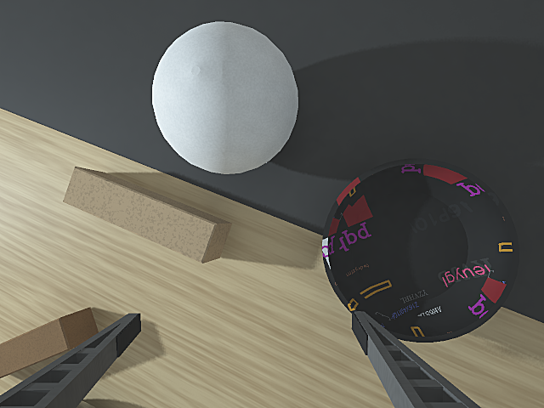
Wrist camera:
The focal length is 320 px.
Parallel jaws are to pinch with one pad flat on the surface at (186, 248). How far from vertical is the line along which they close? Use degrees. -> 0
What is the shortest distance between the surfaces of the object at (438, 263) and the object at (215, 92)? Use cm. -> 3.5
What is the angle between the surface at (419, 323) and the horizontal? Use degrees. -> 56
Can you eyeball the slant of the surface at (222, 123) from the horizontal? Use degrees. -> 37
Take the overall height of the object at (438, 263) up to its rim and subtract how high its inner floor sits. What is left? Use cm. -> 1.6
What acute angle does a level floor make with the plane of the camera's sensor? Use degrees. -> 13
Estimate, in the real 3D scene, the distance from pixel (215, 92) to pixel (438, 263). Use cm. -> 12.8
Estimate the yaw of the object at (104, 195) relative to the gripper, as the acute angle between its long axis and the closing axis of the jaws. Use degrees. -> 21
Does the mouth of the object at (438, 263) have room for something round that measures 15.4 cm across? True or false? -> false
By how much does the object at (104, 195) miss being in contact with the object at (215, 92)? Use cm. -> 2.4
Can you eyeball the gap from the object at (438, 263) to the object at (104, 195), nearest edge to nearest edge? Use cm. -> 5.2
